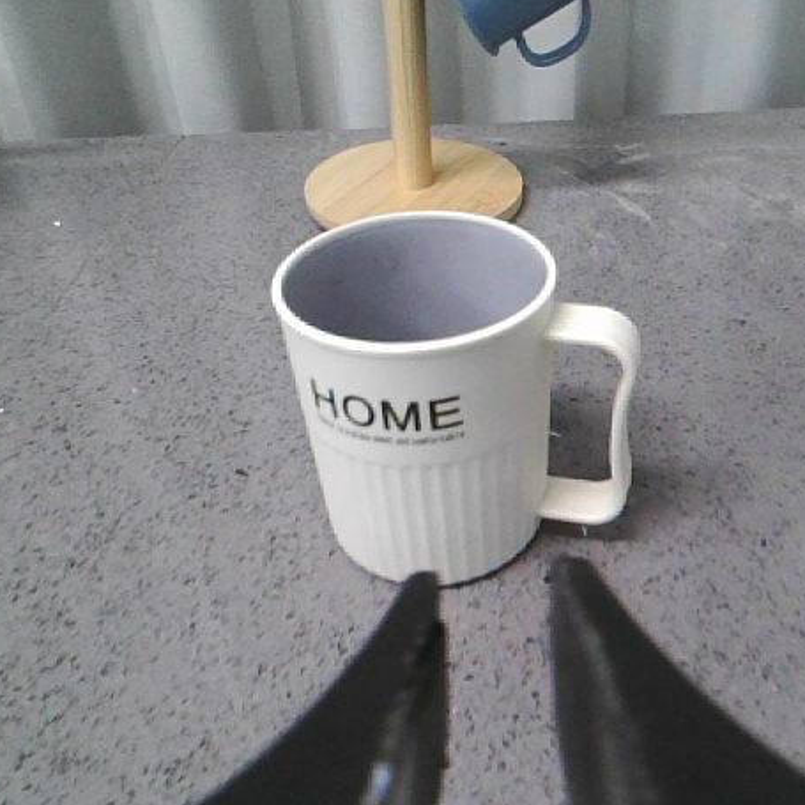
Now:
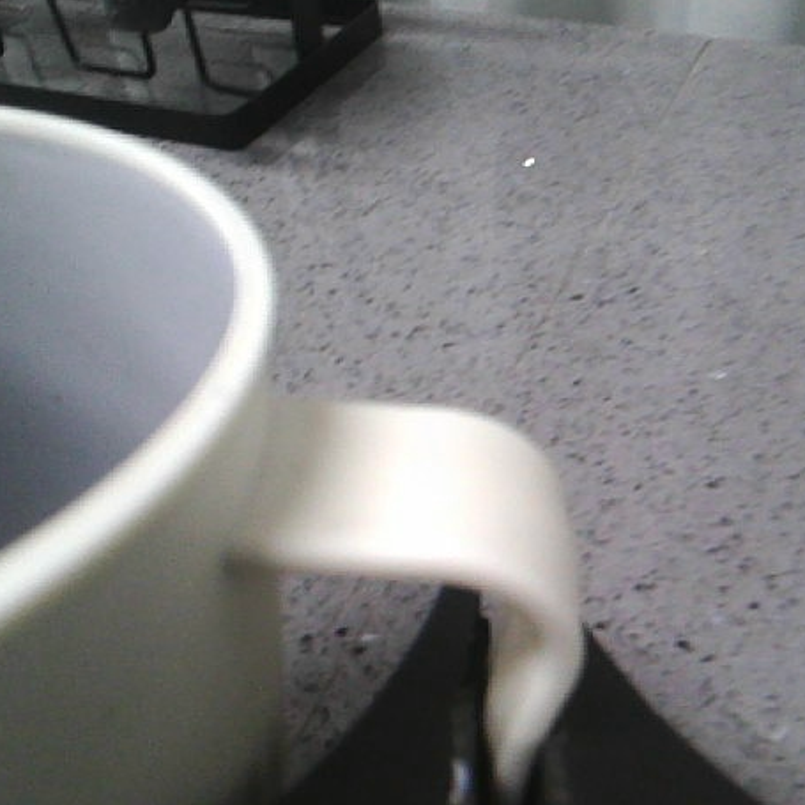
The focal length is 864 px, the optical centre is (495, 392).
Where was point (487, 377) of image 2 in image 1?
[25, 329]
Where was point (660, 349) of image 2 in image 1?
[125, 298]
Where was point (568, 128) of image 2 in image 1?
[84, 201]
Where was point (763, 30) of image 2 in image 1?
[222, 125]
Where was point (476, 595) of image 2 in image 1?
on the gripper
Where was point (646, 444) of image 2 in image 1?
[111, 337]
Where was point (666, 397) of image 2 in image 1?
[124, 316]
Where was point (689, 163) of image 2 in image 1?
[157, 208]
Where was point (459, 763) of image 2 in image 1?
on the gripper
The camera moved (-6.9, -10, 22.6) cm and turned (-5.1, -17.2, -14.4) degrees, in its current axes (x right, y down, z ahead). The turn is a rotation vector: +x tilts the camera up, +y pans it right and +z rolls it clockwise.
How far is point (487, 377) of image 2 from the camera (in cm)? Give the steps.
In image 1: (25, 329)
Lens distortion: small
Without the rotation = (25, 329) rotated by (5.1, 17.2, 14.4) degrees = (351, 187)
Disparity in y = 187 - 377 = -190 px
Pixels from centre = 187 - 392 = -205 px
Depth = (focal length * move down - pixels from centre * move ahead) / disparity = (864 * (-10) - (-205) * 22.6) / (-190) = (-8640 - (-4633)) / (-190) = -4007 / (-190) = 21.1 cm
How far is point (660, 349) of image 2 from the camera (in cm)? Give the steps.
In image 1: (125, 298)
Lens distortion: small
Without the rotation = (125, 298) rotated by (5.1, 17.2, 14.4) degrees = (440, 176)
Disparity in x = 440 - 660 = -220 px
Pixels from centre = 440 - 495 = -55 px
Depth = (focal length * move right - pixels from centre * move ahead) / disparity = (864 * (-6.9) - (-55) * 22.6) / (-220) = (-5961.6 - (-1243)) / (-220) = -4718.6 / (-220) = 21.4 cm
